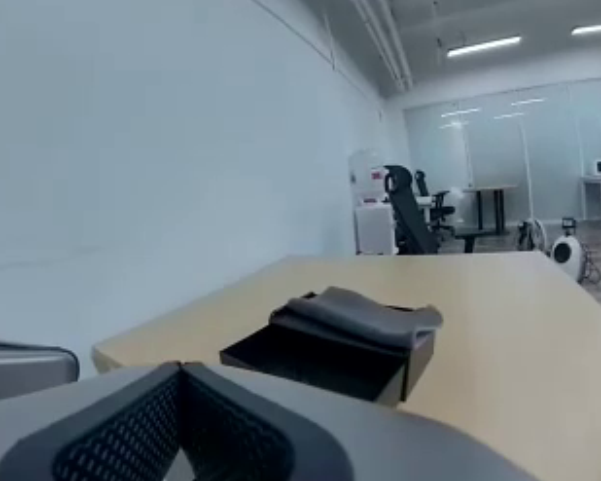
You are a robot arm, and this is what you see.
The camera is separated from the box located at column 339, row 339 by 45.3 cm.
The camera is separated from the surface at column 0, row 104 by 34.3 cm.
The camera is separated from the surface at column 378, row 232 by 239.5 cm.
The camera is separated from the surface at column 308, row 28 by 198.2 cm.
